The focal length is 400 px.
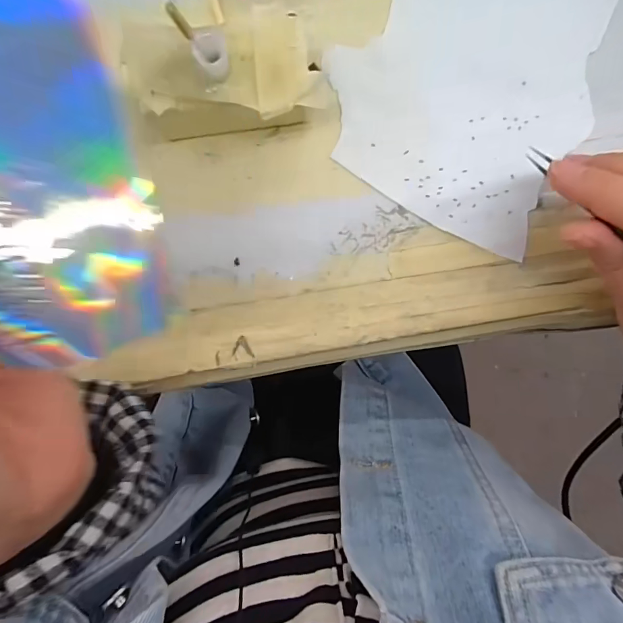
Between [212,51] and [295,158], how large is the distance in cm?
6.3

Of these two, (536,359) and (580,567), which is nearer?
(580,567)

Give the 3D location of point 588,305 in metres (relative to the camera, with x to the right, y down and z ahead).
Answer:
(0.150, -0.003, 0.215)

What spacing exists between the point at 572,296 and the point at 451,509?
0.132 metres

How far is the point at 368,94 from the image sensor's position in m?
0.211

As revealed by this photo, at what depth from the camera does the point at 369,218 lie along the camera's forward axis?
21.6cm

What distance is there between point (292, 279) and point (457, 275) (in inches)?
3.49

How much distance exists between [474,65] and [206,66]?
13.8 centimetres

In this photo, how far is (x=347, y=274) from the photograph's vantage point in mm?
217

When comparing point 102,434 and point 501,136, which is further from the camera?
point 501,136

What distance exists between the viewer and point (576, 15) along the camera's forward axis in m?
0.208

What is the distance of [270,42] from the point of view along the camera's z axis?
17.9 centimetres

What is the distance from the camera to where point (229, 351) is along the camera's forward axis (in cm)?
21.9

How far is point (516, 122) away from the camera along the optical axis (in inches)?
8.34

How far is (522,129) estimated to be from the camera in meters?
0.212

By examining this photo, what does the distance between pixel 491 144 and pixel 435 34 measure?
0.064m

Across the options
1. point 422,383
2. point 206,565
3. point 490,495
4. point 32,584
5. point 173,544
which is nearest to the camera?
point 32,584

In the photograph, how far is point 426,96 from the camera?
8.26 inches

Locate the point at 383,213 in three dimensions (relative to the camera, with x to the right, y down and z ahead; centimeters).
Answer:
(3.9, -5.3, 21.6)

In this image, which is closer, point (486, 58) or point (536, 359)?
point (486, 58)

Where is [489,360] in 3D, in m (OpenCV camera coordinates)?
(0.448, 0.123, 0.998)

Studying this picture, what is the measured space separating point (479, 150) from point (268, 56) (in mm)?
117

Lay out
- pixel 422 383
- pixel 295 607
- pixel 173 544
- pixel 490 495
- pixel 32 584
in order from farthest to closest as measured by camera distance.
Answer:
pixel 422 383 → pixel 173 544 → pixel 490 495 → pixel 295 607 → pixel 32 584
